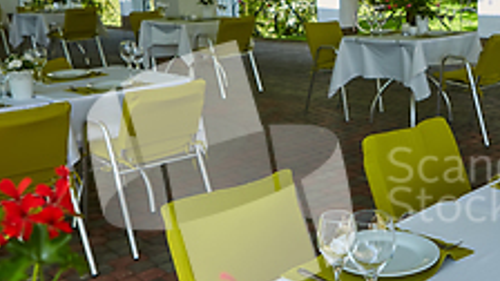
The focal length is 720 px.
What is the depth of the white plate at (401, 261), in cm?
164.5
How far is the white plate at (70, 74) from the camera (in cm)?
426.6
